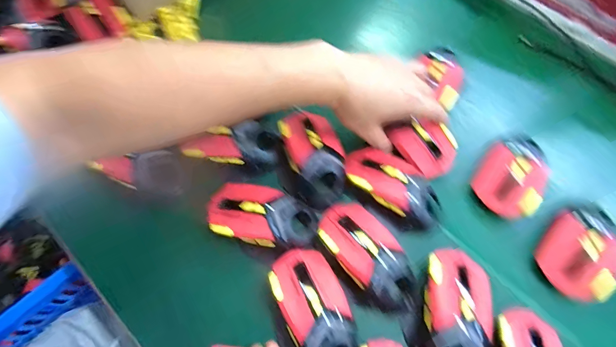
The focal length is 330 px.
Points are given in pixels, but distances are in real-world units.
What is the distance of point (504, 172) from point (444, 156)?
0.068 meters

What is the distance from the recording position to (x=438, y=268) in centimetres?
32.9

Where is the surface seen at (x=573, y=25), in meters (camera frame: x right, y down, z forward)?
(0.407, -0.226, 0.513)

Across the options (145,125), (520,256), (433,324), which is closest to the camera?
(145,125)

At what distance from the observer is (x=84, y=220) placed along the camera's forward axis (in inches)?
13.54

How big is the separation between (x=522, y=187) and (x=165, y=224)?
1.325 feet

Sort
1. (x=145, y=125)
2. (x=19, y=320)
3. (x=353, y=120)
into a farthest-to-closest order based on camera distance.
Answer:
1. (x=19, y=320)
2. (x=353, y=120)
3. (x=145, y=125)

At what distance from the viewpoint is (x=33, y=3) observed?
465 mm

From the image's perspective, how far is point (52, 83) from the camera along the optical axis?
21.6 cm

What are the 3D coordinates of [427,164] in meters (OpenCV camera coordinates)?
(0.143, -0.011, 0.401)

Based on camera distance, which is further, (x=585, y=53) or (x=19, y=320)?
(x=585, y=53)

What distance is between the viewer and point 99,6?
0.458 meters

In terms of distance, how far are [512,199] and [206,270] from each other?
0.354 meters

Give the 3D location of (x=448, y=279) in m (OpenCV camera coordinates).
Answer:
(0.135, 0.102, 0.322)

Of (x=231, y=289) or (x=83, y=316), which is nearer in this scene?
(x=231, y=289)

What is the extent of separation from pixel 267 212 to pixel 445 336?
199 mm

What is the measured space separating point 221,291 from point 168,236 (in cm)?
8.6

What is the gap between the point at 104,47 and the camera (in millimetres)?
234

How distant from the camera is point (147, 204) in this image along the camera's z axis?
36.9cm

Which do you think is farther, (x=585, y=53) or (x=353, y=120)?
(x=585, y=53)

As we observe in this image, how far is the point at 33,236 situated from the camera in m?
0.816

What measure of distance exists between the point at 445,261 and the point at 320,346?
0.148 meters

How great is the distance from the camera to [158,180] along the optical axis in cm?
37.3
